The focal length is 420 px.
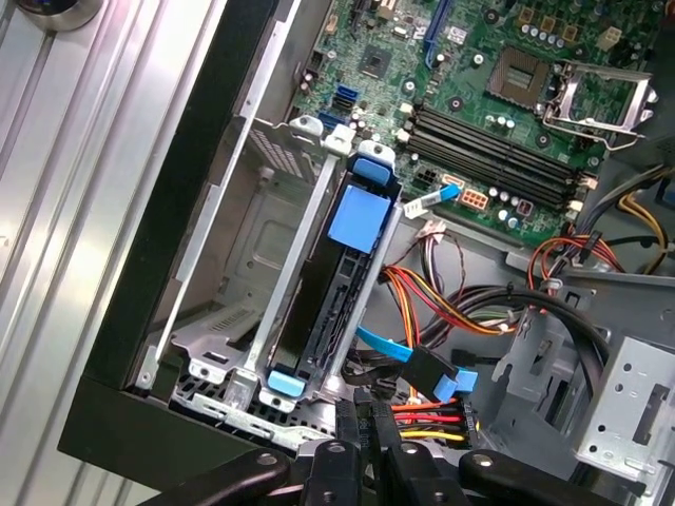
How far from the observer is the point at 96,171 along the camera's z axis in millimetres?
348

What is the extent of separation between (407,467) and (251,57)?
0.162 meters

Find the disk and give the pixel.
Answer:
(341, 275)

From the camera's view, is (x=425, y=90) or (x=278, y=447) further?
(x=425, y=90)

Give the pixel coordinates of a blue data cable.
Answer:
(411, 364)

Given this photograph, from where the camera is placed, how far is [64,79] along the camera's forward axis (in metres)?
0.345

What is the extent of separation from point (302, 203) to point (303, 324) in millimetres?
167

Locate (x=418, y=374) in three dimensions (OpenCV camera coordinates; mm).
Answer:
(34, 50, 178)

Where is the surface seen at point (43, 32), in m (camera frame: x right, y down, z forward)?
(-0.245, -0.189, 0.344)

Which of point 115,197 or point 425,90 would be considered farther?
point 115,197

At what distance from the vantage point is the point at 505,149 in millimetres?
322

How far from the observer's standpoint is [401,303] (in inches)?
11.33

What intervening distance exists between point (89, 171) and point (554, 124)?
0.382 m

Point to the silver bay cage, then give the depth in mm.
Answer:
(227, 317), 280 mm

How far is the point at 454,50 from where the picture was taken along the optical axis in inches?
12.86

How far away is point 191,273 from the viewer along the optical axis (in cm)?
18.1

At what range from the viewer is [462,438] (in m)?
0.172

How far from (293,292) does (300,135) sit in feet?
0.253

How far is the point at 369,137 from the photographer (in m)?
0.326

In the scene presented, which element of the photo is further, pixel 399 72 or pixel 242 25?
pixel 399 72
